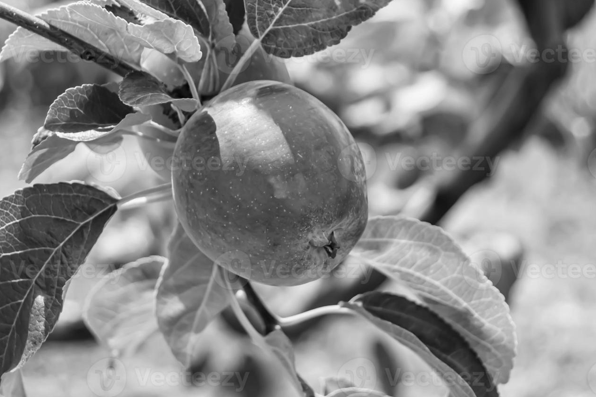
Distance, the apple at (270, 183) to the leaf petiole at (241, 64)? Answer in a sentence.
That's roughly 51 millimeters.

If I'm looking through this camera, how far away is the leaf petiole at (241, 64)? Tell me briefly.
323 millimeters or so.

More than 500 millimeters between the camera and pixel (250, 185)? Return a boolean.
false

